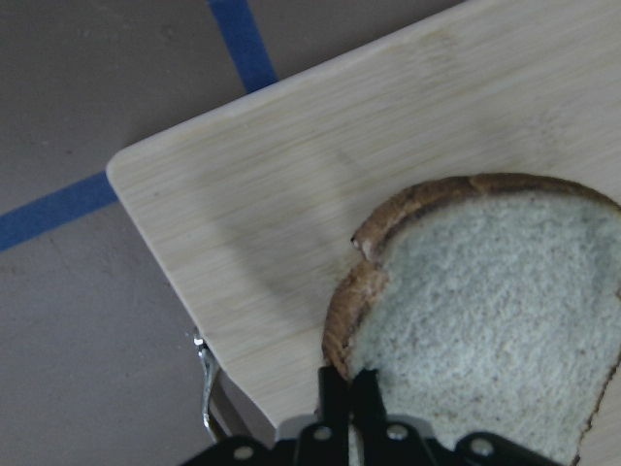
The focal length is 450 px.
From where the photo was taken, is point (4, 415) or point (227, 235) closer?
point (227, 235)

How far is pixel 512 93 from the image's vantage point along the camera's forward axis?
0.132 meters

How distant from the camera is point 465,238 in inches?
5.10

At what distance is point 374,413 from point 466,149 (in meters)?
0.081

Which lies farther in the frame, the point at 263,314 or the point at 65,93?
the point at 263,314

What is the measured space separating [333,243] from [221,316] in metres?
0.042

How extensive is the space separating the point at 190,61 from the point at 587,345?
156 mm

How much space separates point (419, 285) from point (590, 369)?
0.252ft

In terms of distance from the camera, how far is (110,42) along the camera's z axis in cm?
12.2

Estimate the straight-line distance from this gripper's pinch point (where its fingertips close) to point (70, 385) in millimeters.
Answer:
98

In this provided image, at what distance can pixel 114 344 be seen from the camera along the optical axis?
15.7 cm

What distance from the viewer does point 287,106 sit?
0.123 meters

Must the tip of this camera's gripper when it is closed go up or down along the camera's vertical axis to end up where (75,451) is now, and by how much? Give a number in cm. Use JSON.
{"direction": "down", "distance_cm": 2.6}

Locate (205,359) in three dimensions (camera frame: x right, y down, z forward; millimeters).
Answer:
(-39, 46, 163)

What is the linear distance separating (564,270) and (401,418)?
0.068 metres

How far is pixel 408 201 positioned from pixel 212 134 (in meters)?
0.059

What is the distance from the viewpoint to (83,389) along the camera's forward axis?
0.162 meters

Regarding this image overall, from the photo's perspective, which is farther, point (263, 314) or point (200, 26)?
point (263, 314)

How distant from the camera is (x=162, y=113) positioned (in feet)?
0.430

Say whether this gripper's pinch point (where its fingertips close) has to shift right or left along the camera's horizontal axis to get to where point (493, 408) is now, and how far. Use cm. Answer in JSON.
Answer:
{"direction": "right", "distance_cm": 5.1}

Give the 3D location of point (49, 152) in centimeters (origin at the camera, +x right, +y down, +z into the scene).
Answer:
(-7.6, -2.3, 13.0)

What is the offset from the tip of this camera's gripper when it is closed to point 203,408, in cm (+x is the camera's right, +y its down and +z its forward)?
(-5.4, 0.9, 1.3)

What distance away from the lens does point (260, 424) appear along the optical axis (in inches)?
7.13

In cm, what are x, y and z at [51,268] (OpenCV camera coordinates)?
(-8.3, 1.1, 14.3)

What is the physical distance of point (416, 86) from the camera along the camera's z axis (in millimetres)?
127
